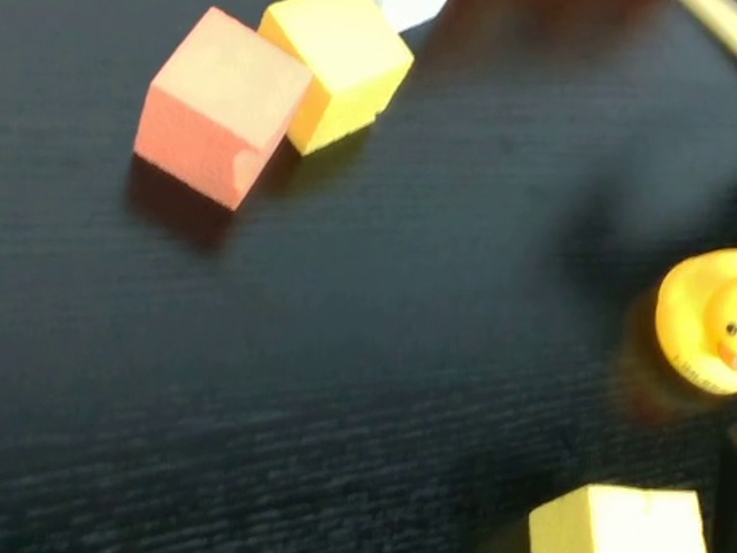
Checking: how far is the point at (562,2) from my camera right now?
=> About 42 cm.
What's the distance from my viewpoint to the point at (570,452)?
=> About 32 cm.
the depth at the point at (350,229)?
=> About 33 cm.
How far does the camera sit from the point at (110,236)?
=> About 30 cm.
Which is nearest the camera out of the point at (2,487) and the point at (444,415)?
=> The point at (2,487).
